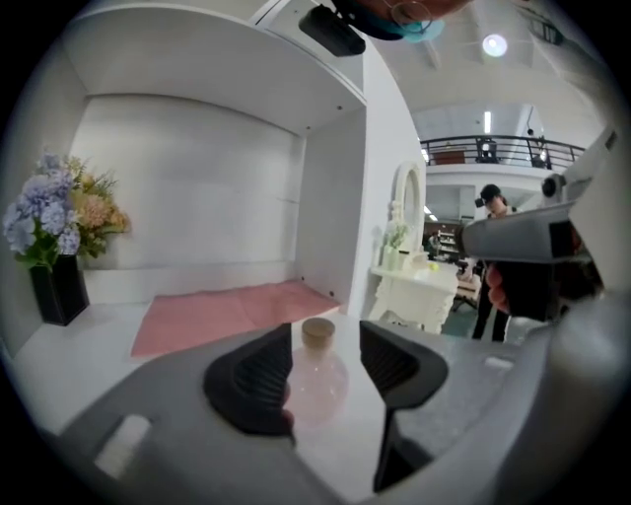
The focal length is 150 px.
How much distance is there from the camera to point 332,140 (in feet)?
1.385

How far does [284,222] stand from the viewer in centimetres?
51.3

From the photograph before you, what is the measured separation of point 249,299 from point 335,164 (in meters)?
0.473

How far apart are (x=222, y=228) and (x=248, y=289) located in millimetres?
197

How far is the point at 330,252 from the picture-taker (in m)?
0.471

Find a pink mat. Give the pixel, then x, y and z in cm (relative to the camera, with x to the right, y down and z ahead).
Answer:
(227, 311), at (-21.3, 14.1, 29.8)

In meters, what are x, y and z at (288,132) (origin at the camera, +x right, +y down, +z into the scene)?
(-0.112, -0.423, 0.447)

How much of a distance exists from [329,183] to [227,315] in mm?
459

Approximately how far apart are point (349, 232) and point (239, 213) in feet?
1.082

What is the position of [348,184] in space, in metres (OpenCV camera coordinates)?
(0.084, -0.190, 0.407)

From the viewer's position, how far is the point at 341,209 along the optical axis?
0.431 m

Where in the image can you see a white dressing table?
(409, 276)

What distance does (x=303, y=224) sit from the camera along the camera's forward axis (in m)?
0.537

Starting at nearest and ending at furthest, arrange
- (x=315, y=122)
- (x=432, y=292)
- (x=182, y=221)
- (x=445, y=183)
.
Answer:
1. (x=182, y=221)
2. (x=315, y=122)
3. (x=432, y=292)
4. (x=445, y=183)

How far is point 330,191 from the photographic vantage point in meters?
0.450

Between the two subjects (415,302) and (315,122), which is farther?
(415,302)

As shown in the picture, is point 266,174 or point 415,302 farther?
point 415,302

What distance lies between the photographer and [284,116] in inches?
14.44

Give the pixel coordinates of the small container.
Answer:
[318,368]

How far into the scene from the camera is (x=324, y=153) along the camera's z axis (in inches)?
17.73
